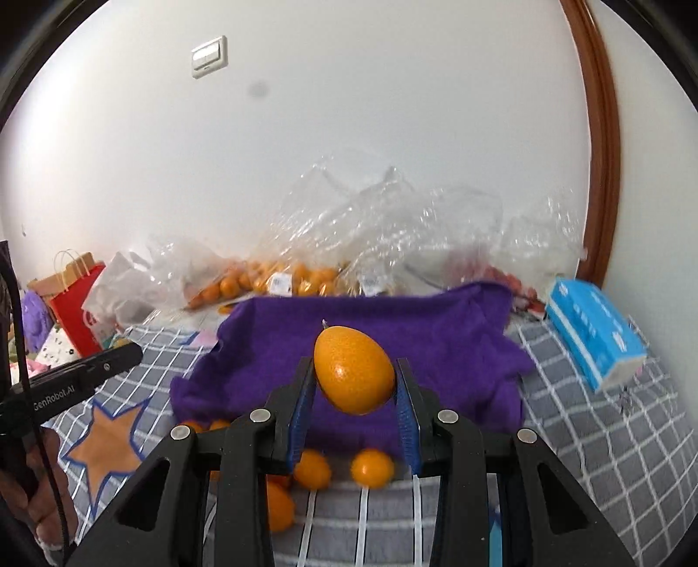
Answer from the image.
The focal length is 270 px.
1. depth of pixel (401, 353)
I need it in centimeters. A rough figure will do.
Approximately 31 cm
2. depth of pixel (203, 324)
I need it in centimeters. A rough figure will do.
Approximately 41 cm
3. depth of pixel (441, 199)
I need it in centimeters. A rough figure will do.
Approximately 26 cm
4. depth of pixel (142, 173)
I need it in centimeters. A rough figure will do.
Approximately 46 cm
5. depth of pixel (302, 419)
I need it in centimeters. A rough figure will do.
Approximately 8 cm
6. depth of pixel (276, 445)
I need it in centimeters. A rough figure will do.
Approximately 7 cm
